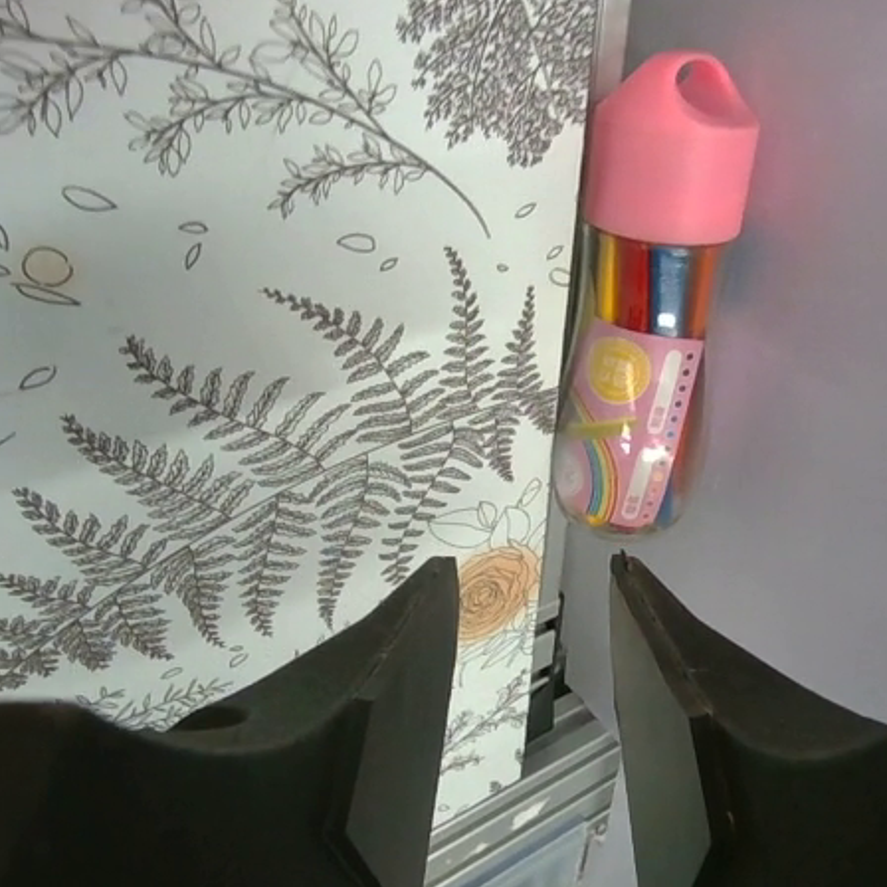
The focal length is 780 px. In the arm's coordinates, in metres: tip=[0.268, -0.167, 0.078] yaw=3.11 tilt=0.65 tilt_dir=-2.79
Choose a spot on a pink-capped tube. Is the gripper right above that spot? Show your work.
Pink-capped tube: at (642, 305)
Where the gripper would land: (376, 414)
Error right in the picture ~ 0.071 m
Error up in the picture ~ 0.016 m
Picture right, in the arm's axes = (cos(yaw), sin(yaw)) = (cos(3.11), sin(3.11)) = (-1.000, 0.032)
Picture up, in the arm's axes = (-sin(yaw), cos(yaw)) = (-0.032, -1.000)
Move = error right * picture right + error up * picture up = 0.071 * (-1.000, 0.032) + 0.016 * (-0.032, -1.000) = (-0.072, -0.014) m
New position = tip + move = (0.268, -0.167) + (-0.072, -0.014) = (0.196, -0.181) m
Distance to move = sqrt((-0.072)**2 + (-0.014)**2) = 0.073 m
Lined up (within 0.02 m)? 0.073 >= 0.02, so no
